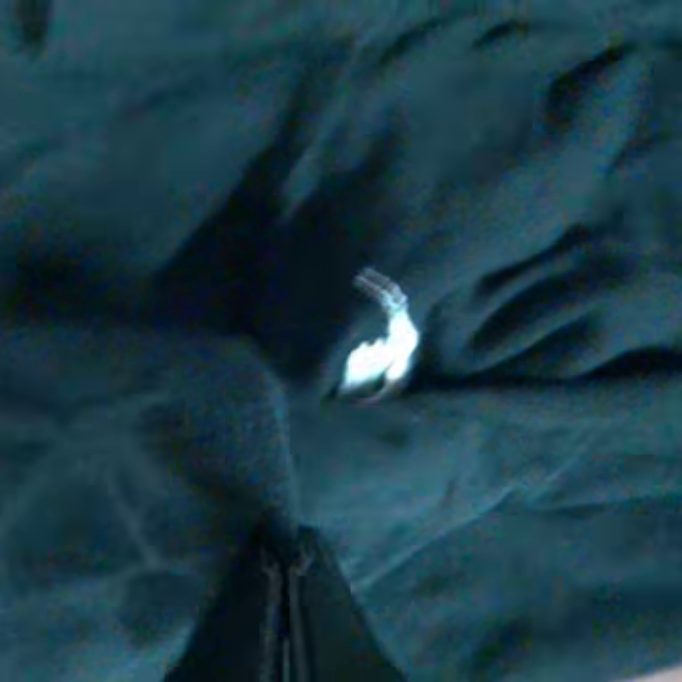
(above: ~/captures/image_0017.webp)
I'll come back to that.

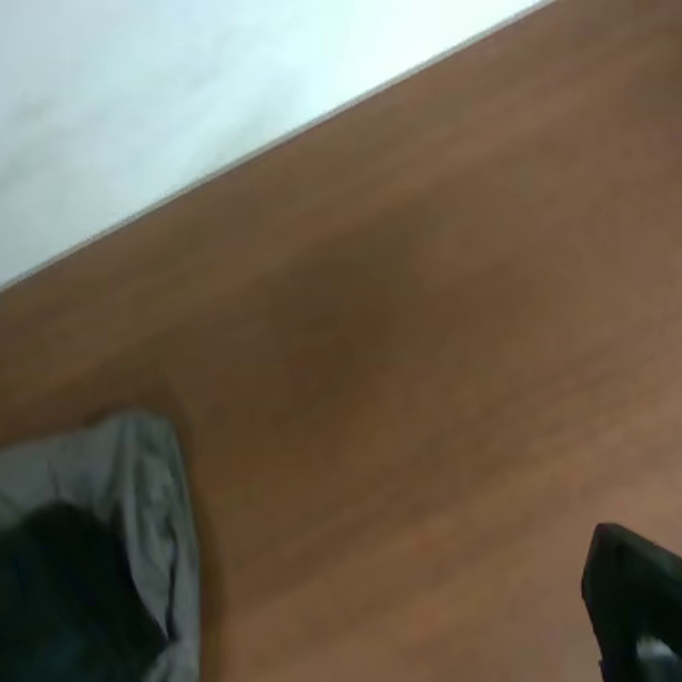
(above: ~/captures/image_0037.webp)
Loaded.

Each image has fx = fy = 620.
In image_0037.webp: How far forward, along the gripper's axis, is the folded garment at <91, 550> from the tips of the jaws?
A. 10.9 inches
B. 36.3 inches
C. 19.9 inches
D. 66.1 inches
A
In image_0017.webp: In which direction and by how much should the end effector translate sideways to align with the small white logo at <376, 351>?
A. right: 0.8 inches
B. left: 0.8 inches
A
